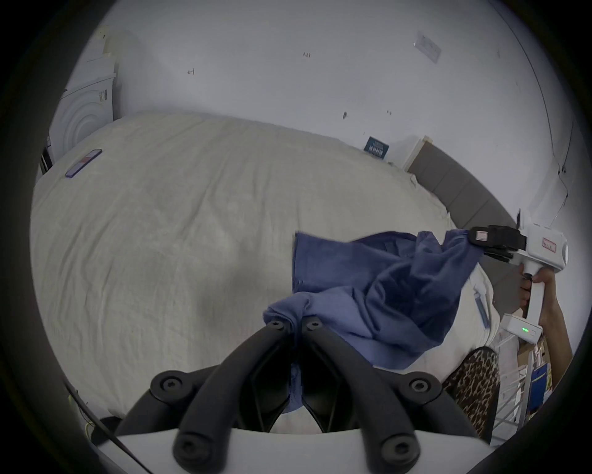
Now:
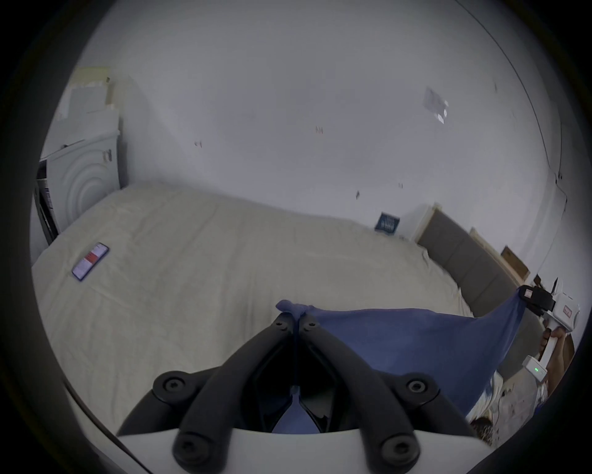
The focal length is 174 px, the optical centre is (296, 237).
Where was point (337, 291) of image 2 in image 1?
[314, 171]
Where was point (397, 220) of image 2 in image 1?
[386, 147]
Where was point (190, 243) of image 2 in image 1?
[177, 135]
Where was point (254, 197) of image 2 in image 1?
[243, 115]
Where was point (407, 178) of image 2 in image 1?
[396, 107]
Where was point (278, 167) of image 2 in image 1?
[266, 86]
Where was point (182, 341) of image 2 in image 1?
[152, 188]
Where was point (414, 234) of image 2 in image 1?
[404, 163]
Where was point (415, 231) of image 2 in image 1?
[405, 160]
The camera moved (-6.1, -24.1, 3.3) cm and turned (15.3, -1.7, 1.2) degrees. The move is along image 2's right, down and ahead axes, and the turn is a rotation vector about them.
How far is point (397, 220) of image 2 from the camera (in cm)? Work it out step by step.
Same point in image 1: (386, 147)
Lens distortion: too large to triangulate
Estimated depth ≈ 111.9 cm
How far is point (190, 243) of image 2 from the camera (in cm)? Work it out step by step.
Same point in image 1: (177, 135)
Lens distortion: too large to triangulate
Estimated depth ≈ 52.2 cm
